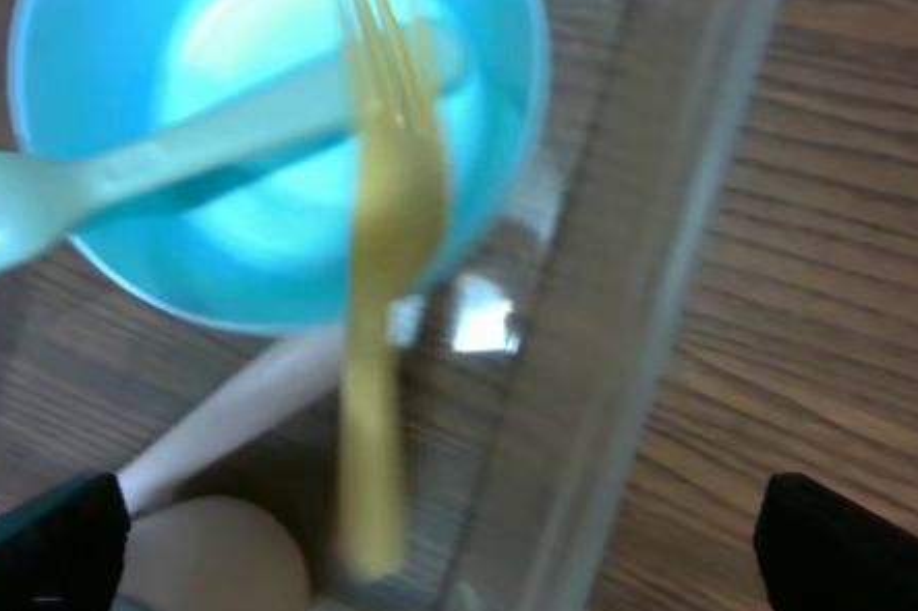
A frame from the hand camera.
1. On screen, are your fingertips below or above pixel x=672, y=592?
In the picture, the fingertips are above pixel x=672, y=592.
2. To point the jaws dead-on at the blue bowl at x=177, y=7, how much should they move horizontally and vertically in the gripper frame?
Just 6.9 centimetres to the left and 6.0 centimetres up.
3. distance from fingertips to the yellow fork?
I'd put it at 7.0 centimetres.
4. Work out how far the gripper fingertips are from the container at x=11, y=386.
That's about 18.9 centimetres.
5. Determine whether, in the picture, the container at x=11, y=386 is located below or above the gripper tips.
The container at x=11, y=386 appears above the gripper tips in the picture.
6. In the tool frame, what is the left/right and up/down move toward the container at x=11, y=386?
The in-plane displacement from the gripper axis to the container at x=11, y=386 amounts to 14.1 centimetres to the left and 5.7 centimetres down.
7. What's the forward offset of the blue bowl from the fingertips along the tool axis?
12.0 centimetres or so.
